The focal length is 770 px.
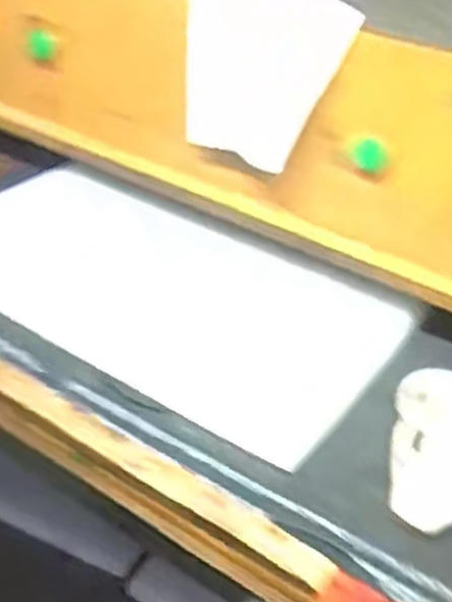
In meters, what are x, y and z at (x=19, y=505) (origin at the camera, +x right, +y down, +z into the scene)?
(-0.486, 0.481, 1.775)

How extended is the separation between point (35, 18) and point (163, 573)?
1.13 meters

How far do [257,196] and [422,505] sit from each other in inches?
17.49

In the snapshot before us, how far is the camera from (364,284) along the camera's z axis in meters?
1.01

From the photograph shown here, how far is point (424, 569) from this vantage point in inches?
28.21

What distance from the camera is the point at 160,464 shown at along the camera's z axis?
77.2 cm

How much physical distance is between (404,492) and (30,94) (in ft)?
2.89

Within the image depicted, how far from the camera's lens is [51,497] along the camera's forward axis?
1769 millimetres

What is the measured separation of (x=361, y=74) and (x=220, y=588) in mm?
1093

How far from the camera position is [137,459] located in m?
0.78

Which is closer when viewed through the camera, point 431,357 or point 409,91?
point 409,91

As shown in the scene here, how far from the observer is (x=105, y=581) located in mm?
1671

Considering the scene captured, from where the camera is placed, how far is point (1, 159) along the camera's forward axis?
1.26 meters

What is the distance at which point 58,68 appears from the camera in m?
1.19

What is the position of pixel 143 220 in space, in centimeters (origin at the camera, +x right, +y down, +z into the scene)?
(-13.8, -13.2, 126.8)

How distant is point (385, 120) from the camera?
2.814 feet

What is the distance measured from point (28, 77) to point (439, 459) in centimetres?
86.2

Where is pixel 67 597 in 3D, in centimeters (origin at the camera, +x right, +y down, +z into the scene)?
(-35.1, 65.5, 167.3)

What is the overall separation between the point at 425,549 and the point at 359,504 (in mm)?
94
